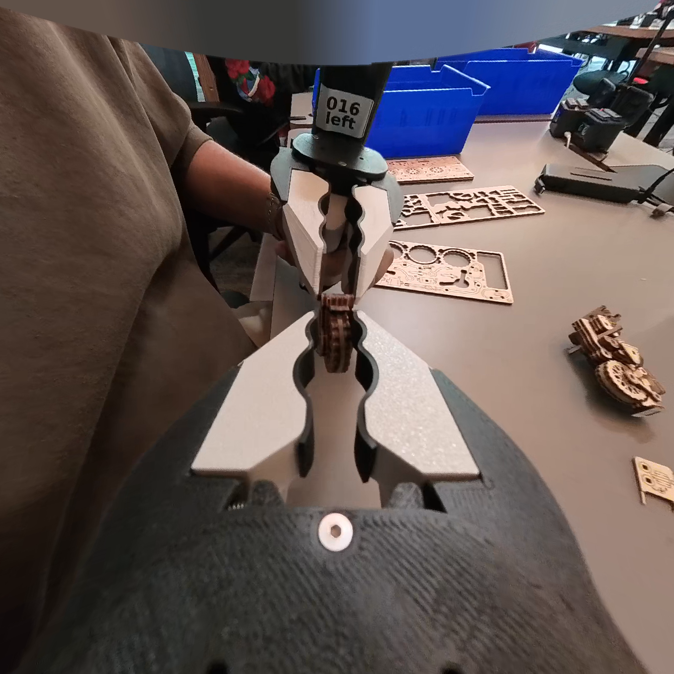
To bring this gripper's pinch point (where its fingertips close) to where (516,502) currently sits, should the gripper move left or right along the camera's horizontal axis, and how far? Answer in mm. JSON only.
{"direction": "right", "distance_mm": 37}

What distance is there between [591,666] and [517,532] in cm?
1.8

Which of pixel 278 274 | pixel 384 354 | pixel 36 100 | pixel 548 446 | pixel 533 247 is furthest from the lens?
pixel 533 247

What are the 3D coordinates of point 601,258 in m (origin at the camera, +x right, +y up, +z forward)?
(0.329, 0.097, 0.352)

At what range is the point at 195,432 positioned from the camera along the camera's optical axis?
0.072 m

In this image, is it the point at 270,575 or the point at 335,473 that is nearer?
the point at 270,575

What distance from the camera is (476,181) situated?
492 mm

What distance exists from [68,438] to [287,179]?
0.593 ft

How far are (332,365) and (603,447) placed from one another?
0.725 feet

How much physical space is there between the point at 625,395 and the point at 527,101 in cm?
85.2

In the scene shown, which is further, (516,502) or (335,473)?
(335,473)

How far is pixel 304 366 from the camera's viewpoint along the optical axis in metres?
0.100

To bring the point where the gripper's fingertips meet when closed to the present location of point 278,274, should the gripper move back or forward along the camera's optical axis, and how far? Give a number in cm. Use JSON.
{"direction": "forward", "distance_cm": 18.2}

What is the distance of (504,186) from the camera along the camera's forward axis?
1.549ft

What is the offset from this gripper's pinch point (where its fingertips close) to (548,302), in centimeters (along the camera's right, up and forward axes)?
(22.8, 2.3, 15.2)

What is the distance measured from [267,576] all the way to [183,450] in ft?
0.119

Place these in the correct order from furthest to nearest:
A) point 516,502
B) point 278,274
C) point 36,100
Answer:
point 278,274 → point 36,100 → point 516,502

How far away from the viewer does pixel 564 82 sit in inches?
27.02

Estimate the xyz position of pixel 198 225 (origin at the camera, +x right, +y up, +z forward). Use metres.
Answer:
(-0.188, 0.151, 0.384)

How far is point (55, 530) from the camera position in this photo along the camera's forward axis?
0.421 feet

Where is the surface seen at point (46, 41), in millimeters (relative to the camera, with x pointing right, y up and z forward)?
(-150, 153, 147)

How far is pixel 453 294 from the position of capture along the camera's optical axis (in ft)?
1.014

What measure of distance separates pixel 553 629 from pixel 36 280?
20.0cm

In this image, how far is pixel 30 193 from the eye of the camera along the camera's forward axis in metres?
0.130

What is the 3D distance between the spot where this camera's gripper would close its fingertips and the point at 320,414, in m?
0.107

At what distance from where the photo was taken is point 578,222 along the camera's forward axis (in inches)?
16.02

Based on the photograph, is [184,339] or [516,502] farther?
[184,339]
